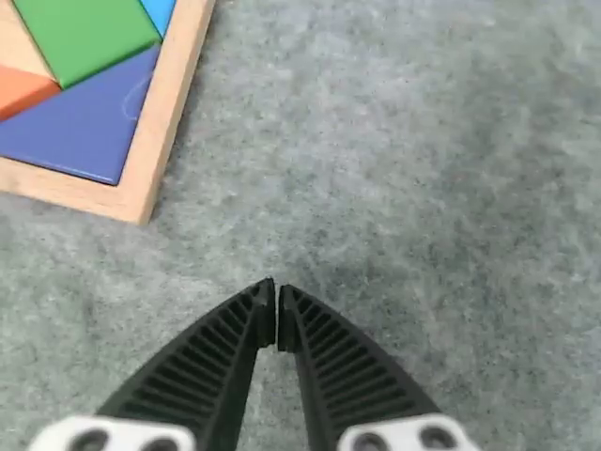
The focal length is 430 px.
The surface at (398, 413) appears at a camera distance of 0.080m.
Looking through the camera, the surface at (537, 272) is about 0.140m away.
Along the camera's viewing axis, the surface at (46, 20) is 0.136m out.
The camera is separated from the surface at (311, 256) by 0.140m.
